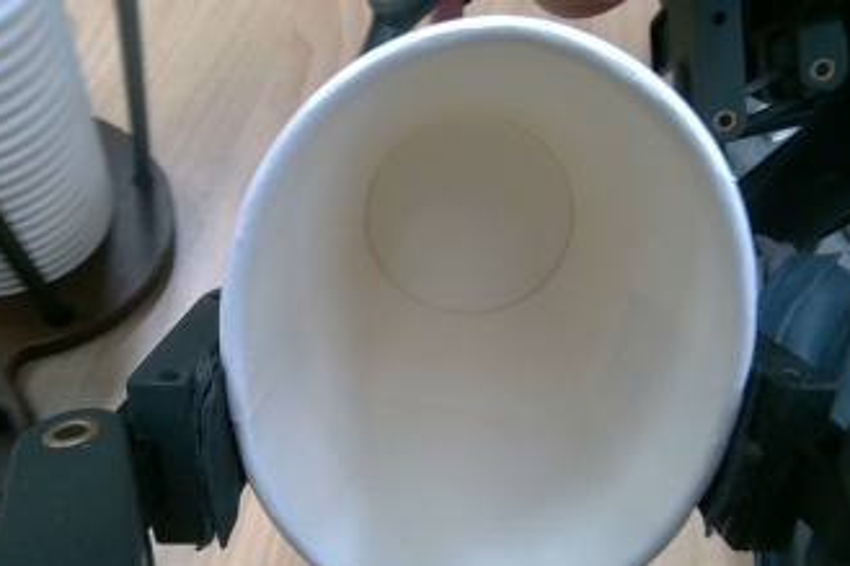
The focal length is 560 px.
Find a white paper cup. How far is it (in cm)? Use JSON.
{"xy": [481, 321], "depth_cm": 12.4}
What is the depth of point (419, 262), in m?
0.124
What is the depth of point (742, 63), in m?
0.135
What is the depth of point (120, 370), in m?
0.197
